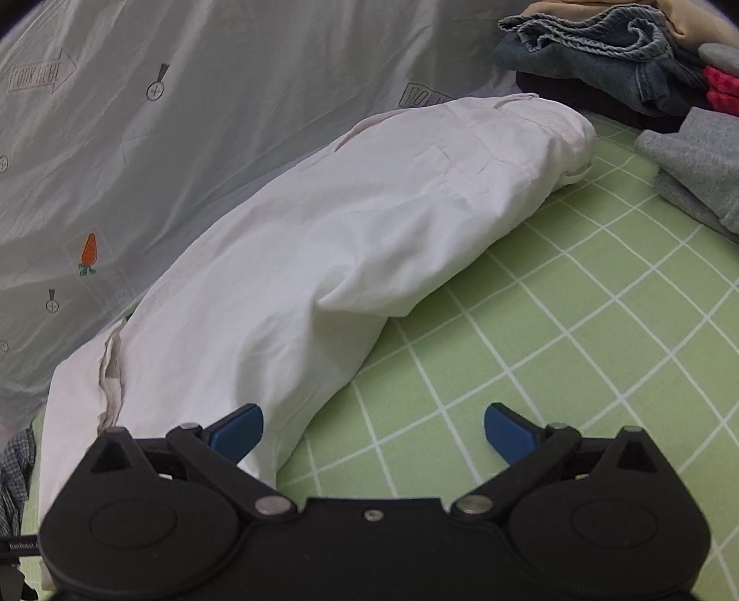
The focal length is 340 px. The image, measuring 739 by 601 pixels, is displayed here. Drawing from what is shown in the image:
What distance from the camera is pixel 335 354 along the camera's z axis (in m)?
0.193

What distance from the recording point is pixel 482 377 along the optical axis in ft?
0.564

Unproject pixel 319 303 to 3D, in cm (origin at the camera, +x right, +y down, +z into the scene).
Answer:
(-2.9, -0.9, 17.6)

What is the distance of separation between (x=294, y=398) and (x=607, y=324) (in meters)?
0.176

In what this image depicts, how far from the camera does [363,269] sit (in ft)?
0.572

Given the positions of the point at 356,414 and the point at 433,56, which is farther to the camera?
the point at 433,56

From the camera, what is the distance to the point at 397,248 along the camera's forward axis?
0.577 feet

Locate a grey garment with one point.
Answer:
(693, 162)

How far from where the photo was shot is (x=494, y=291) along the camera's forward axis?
0.665 feet

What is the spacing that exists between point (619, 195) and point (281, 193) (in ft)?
0.977

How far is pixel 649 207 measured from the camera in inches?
7.45

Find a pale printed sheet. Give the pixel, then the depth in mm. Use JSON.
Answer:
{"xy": [185, 116], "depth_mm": 329}

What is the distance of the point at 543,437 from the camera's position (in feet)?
0.285

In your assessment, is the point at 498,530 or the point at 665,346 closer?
the point at 498,530

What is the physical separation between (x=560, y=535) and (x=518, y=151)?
210 mm

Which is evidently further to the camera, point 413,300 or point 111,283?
point 111,283

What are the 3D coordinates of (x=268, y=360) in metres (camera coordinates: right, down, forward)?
(-0.059, 0.022, 0.180)

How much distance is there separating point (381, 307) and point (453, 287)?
2.45 inches

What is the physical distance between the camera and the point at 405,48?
1.066ft
